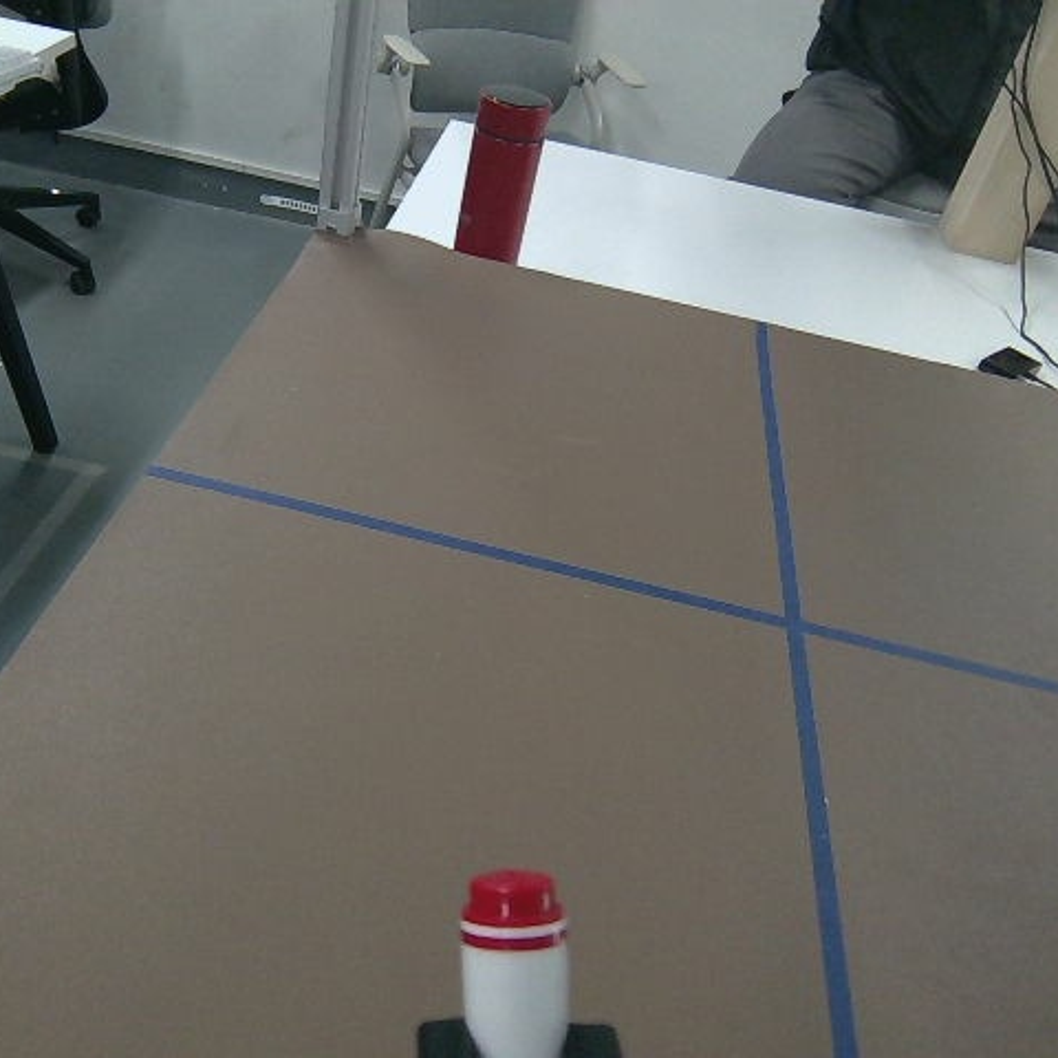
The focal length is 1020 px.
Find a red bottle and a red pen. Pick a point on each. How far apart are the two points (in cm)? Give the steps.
Red bottle: at (510, 170), depth ≈ 91.5 cm
Red pen: at (514, 959), depth ≈ 15.1 cm
Offset across the image ≈ 39.0 cm
Depth offset = 91.5 - 15.1 = 76.4 cm
Distance = √(offset across the image² + depth offset²) = √(39.0² + 76.4²) = 85.8 cm
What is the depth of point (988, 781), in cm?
53.3
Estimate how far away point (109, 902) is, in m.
0.413
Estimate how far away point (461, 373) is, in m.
0.759
